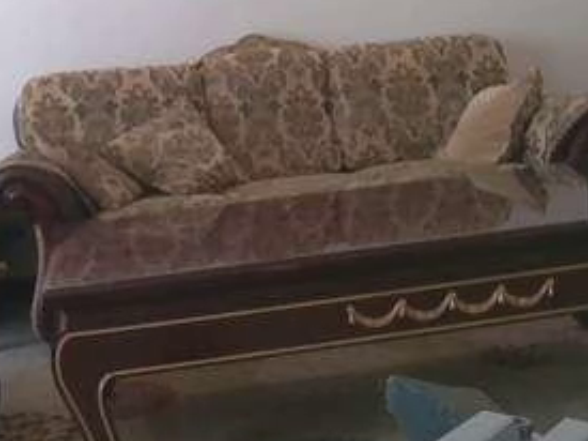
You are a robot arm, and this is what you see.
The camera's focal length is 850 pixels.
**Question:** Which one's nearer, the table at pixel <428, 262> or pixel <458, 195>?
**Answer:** The table at pixel <428, 262> is nearer.

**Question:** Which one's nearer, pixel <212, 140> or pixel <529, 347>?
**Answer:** Pixel <529, 347> is nearer.

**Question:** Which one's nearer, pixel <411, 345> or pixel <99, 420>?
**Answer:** Pixel <99, 420> is nearer.

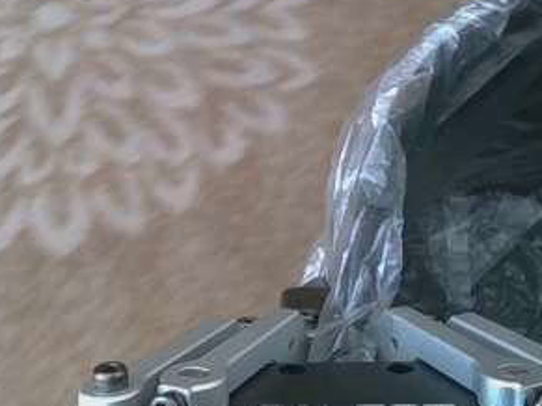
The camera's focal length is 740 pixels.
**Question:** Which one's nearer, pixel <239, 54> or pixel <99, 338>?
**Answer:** Pixel <99, 338> is nearer.

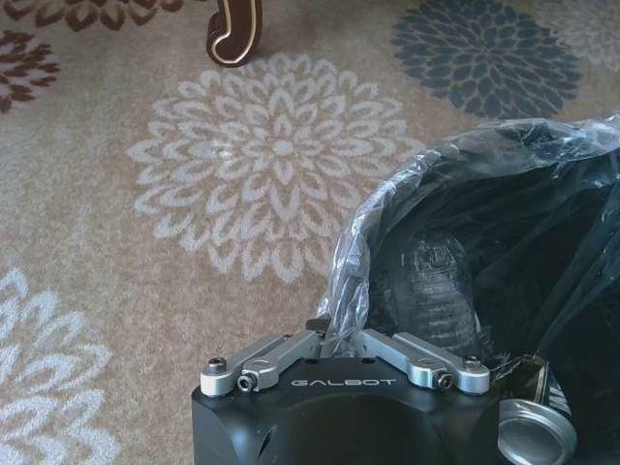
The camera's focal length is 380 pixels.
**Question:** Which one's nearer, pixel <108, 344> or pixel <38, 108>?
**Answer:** Pixel <108, 344> is nearer.

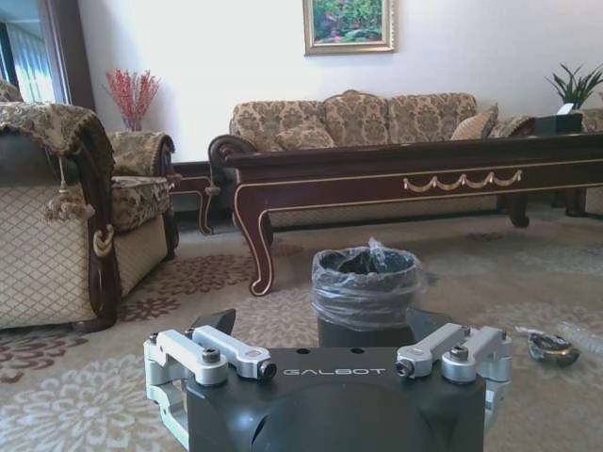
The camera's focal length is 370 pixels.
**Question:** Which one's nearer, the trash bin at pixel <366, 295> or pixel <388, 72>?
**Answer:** The trash bin at pixel <366, 295> is nearer.

